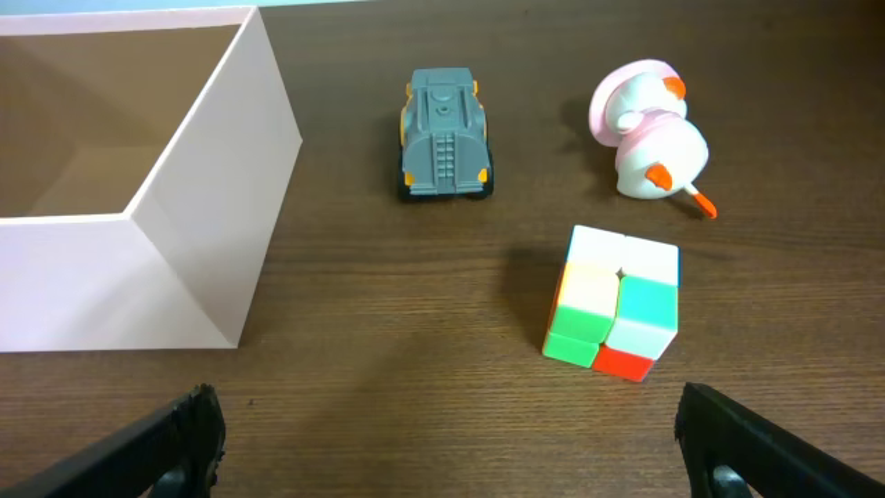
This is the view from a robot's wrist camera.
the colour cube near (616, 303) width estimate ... 5.0 cm
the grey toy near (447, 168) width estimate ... 5.2 cm
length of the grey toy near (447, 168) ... 8.3 cm
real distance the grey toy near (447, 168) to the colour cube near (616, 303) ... 12.5 cm
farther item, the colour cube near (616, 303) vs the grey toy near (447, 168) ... The grey toy
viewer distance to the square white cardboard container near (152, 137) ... 35.6 cm
